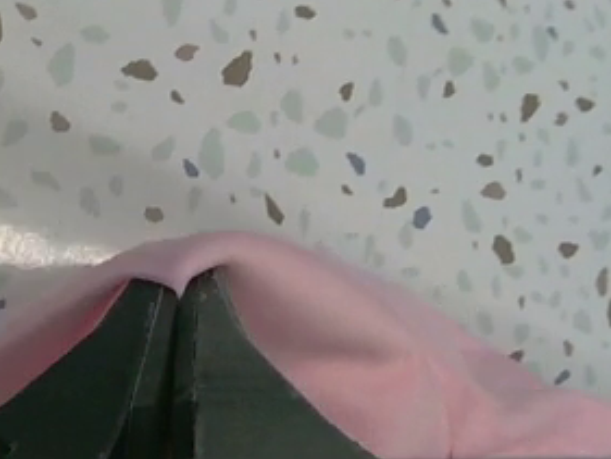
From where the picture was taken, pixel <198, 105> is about 44 cm away.
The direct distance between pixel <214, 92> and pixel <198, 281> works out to 33 cm.
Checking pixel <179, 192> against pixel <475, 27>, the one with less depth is pixel <179, 192>.
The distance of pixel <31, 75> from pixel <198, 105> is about 9 cm.
